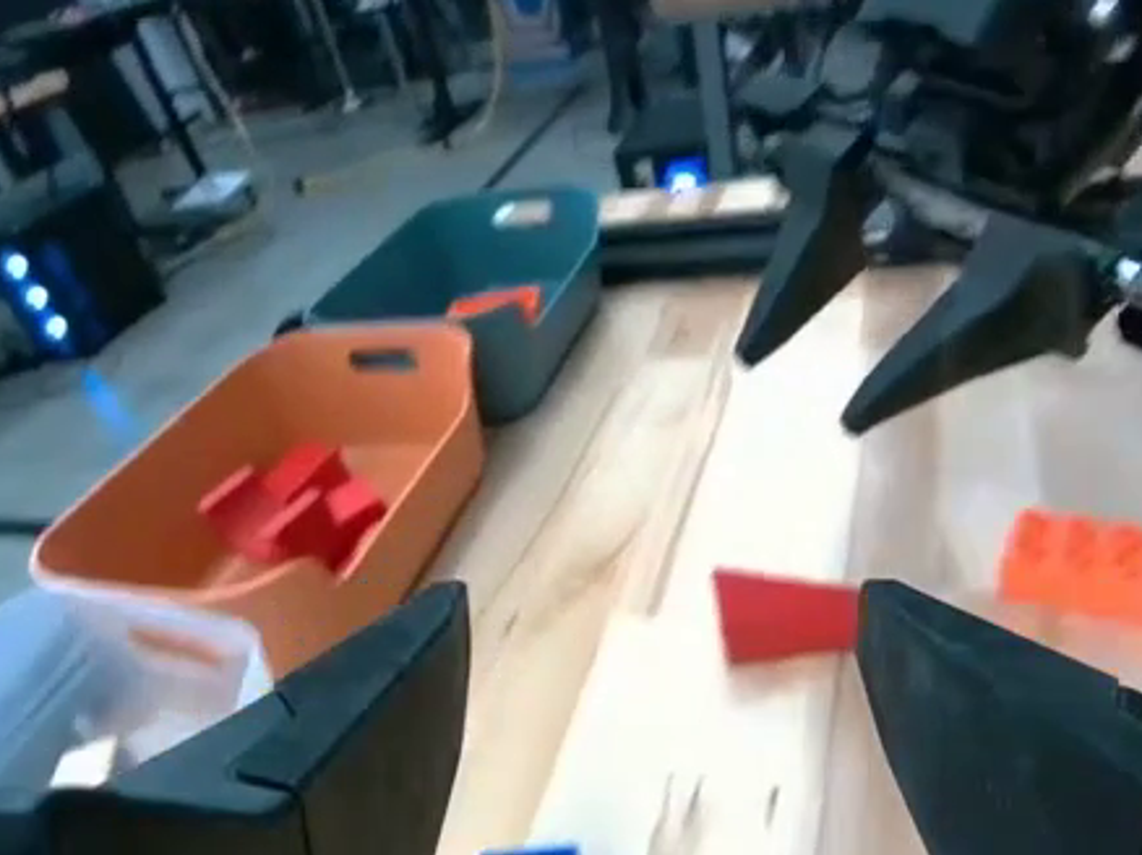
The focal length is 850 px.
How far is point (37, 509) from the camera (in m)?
2.337
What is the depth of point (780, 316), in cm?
30.2
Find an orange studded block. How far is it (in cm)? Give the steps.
Position in the image: (1093, 569)
Edge pixels: (1097, 615), (1113, 523)
Size in pixels = √((1113 − 1097)² + (615 − 523)²) = 93 px
Actual size ≈ 3.6 cm
Distance = focal length × actual size / size in pixels = 850 × 3.6 / 93 = 32.9 cm
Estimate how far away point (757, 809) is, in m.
0.285
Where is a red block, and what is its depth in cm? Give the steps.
Position in the image: (788, 616)
Edge pixels: (786, 579), (786, 655)
Size in pixels = 655 − 579 = 76 px
Actual size ≈ 3.0 cm
Distance = focal length × actual size / size in pixels = 850 × 3.0 / 76 = 33.6 cm
